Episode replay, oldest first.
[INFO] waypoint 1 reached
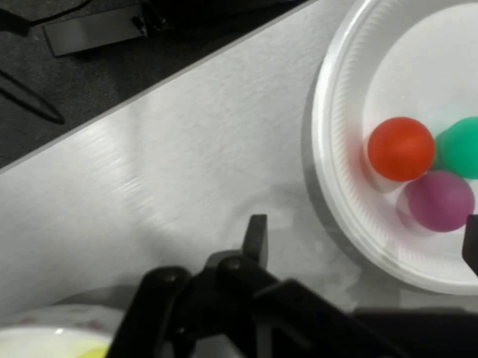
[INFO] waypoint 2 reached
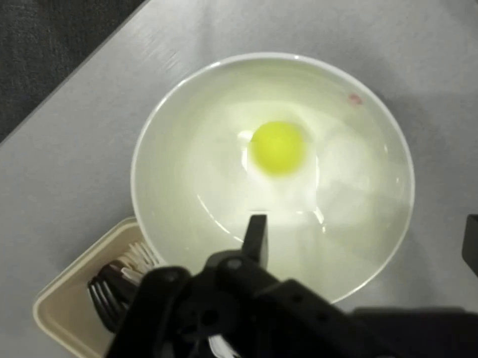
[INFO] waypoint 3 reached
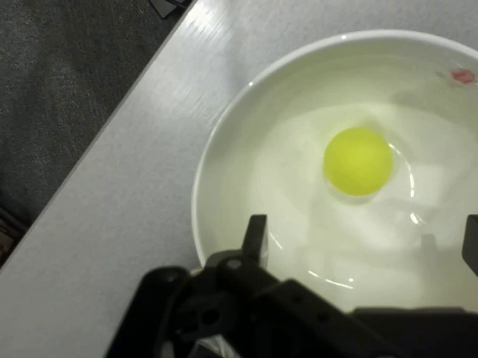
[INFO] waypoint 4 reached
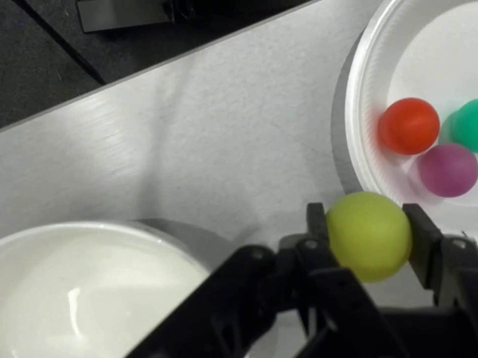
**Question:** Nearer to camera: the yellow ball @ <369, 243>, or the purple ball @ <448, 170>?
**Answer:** the yellow ball

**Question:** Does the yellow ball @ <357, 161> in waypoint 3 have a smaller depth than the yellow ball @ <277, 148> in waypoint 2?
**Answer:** yes

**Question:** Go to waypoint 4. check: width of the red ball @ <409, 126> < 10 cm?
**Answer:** yes

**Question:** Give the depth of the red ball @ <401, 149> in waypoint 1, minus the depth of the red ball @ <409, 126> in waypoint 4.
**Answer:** -3.5 cm

